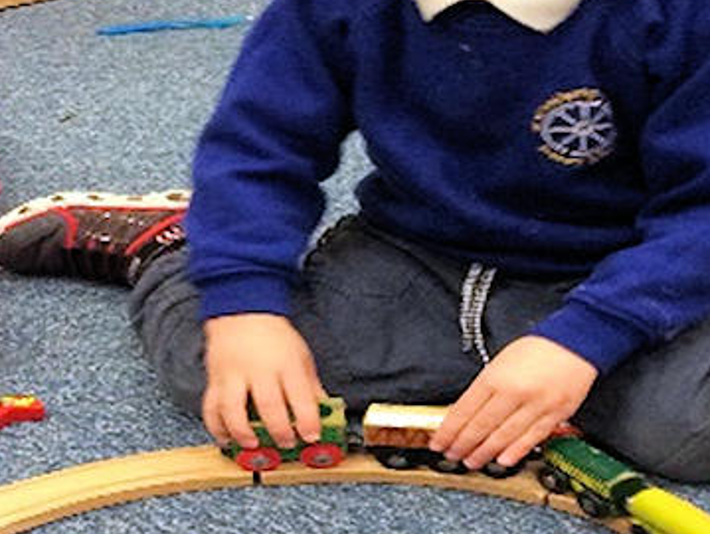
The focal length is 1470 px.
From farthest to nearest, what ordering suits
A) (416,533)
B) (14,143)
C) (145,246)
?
(14,143)
(145,246)
(416,533)

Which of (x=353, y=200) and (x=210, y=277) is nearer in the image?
(x=210, y=277)

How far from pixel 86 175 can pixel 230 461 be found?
1.68 feet

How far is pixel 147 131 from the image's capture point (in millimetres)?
1344

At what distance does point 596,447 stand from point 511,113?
187 mm

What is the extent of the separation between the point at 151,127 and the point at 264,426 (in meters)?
0.63

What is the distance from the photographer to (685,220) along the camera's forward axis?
762 mm

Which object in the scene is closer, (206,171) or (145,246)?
(206,171)

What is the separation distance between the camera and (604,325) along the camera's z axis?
2.47 feet

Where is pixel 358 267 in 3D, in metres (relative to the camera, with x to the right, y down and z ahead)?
(0.00, 0.00, 0.87)

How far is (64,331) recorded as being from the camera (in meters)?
0.97

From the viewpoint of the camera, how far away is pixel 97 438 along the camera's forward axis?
846 mm

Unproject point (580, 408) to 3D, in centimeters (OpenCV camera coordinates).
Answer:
(12, 8, 80)

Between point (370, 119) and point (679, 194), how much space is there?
18 cm

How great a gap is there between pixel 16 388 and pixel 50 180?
1.21 ft

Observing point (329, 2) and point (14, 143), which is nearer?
point (329, 2)

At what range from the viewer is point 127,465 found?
2.60 feet

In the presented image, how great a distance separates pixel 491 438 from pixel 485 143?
16 cm

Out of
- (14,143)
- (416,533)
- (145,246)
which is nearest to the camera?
(416,533)

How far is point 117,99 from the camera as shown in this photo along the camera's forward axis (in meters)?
1.44

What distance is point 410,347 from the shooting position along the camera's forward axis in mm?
844

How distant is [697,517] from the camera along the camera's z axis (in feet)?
2.29

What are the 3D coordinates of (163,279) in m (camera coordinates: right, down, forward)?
(-0.12, 0.01, 0.91)
